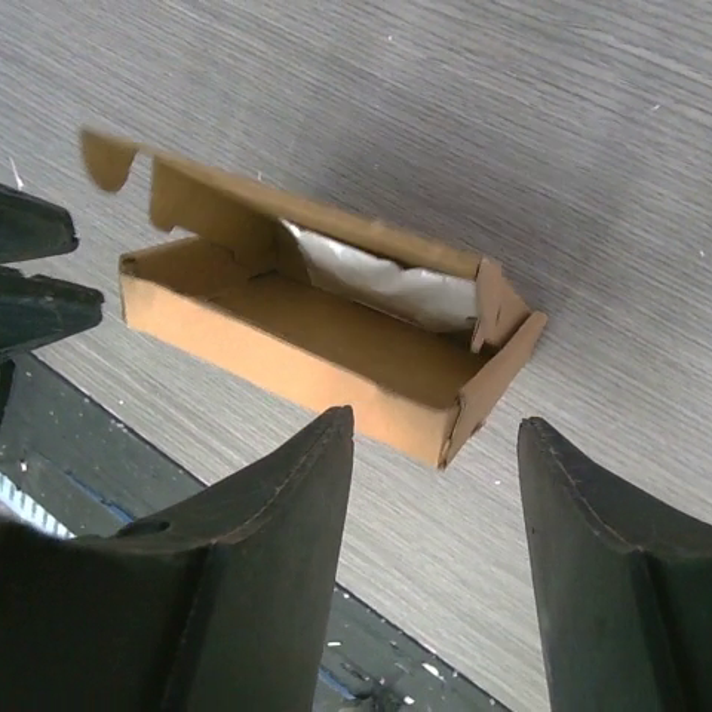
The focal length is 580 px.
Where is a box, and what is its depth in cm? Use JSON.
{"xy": [232, 292], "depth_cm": 23.0}
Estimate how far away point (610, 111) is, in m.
0.20
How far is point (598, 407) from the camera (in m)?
0.23
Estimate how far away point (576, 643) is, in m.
0.08
